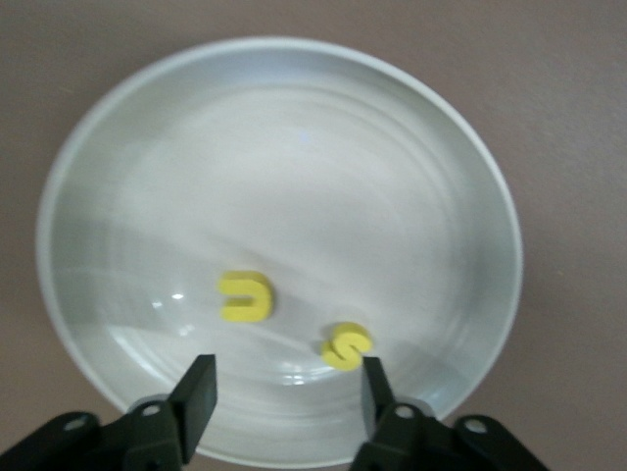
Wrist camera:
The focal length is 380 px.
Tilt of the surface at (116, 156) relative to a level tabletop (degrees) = 42 deg
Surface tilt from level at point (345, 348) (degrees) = 5 deg
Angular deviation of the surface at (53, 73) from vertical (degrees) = 90 deg
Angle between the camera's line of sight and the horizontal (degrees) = 70 deg
